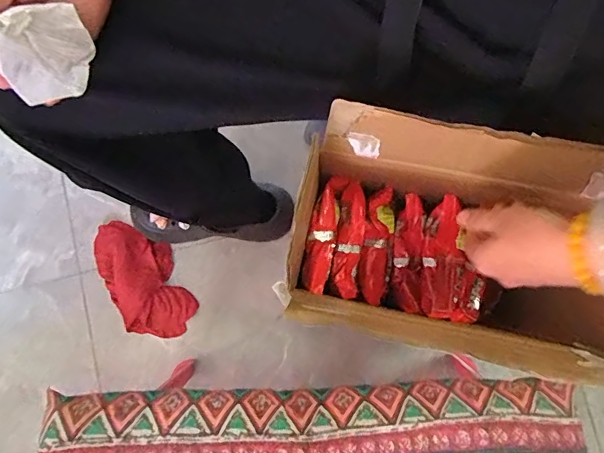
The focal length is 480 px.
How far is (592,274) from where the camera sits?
0.976 ft

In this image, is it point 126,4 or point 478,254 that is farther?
point 126,4

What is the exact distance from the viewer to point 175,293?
842 millimetres

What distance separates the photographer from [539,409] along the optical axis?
15.02 inches

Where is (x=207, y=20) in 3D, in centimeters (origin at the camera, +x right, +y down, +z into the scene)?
(-8.7, -18.9, 43.8)

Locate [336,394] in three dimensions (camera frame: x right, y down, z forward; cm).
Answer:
(2.9, 14.3, 40.5)

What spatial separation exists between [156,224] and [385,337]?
0.514 meters

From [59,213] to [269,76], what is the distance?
0.606m

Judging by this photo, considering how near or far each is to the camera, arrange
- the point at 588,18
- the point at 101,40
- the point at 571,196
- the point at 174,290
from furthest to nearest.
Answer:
the point at 174,290 > the point at 571,196 > the point at 101,40 > the point at 588,18

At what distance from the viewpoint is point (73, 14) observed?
1.185ft

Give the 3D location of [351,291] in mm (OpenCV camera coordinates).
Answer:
(58, 77, 561)

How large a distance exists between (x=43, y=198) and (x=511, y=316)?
0.875m

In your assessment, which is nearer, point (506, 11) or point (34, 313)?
point (506, 11)

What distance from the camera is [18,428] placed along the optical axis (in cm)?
86.0

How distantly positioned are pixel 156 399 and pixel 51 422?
81 millimetres

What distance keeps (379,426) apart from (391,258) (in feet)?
0.764

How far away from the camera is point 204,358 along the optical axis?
835 mm

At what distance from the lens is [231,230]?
2.607 ft

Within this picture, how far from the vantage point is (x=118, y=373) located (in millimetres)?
851

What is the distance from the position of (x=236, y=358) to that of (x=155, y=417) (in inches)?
18.15

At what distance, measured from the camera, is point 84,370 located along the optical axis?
878mm

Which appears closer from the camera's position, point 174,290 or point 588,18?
point 588,18

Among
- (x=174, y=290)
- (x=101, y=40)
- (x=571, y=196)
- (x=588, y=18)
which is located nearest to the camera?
(x=588, y=18)
